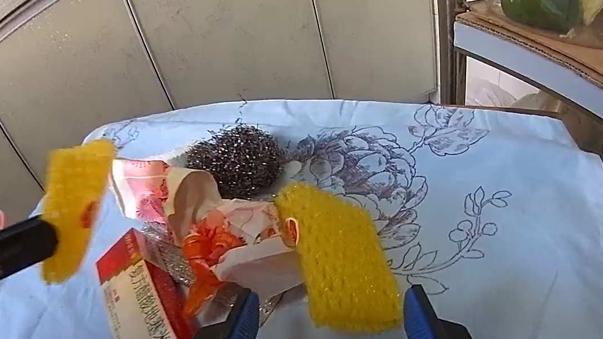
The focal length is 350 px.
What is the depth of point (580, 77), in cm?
25.4
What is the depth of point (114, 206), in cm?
27.6
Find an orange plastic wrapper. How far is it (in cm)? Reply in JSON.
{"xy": [211, 250], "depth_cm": 16.1}
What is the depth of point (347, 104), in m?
0.284
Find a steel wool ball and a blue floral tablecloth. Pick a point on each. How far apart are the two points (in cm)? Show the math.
Steel wool ball: at (236, 163), depth ≈ 21.2 cm
Blue floral tablecloth: at (499, 228), depth ≈ 18.9 cm
Gap in the image plane ≈ 16.4 cm
Depth gap = 21.2 - 18.9 = 2.3 cm
Total distance = √(gap in the image plane² + depth gap²) = √(16.4² + 2.3²) = 16.6 cm
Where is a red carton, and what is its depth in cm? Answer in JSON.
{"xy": [143, 301], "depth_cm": 16.3}
